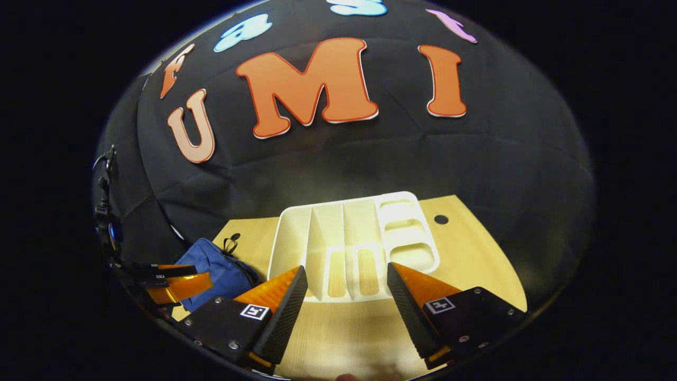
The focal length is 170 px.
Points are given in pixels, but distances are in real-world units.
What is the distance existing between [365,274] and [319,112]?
51.5 cm

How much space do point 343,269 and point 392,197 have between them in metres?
0.261

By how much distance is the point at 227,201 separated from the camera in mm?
623

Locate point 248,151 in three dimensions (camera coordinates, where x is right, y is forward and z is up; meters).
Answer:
(-0.307, 0.495, 0.167)

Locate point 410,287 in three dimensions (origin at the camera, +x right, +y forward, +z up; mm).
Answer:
(51, 97, -75)

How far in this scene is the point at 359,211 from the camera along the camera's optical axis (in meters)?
0.448

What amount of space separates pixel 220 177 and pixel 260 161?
20.8 cm

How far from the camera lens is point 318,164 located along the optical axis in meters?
0.528

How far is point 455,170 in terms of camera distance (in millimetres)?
513

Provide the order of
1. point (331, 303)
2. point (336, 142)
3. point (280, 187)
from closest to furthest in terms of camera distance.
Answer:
point (331, 303), point (336, 142), point (280, 187)

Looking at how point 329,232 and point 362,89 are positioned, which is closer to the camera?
point 362,89

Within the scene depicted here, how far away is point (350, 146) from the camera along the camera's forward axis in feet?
1.587

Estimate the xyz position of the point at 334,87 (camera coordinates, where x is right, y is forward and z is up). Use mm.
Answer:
(-12, 360, 321)

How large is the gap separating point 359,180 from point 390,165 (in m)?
0.116

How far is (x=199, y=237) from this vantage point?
23.19 inches

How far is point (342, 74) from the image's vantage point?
1.100ft

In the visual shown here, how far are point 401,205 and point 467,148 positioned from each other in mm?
375

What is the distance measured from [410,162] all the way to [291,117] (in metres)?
0.400

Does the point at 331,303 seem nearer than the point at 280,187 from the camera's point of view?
Yes

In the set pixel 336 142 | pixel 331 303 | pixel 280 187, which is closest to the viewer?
pixel 331 303

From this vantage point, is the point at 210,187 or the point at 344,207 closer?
the point at 344,207

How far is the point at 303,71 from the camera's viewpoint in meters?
0.327

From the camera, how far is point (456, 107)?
36.3cm
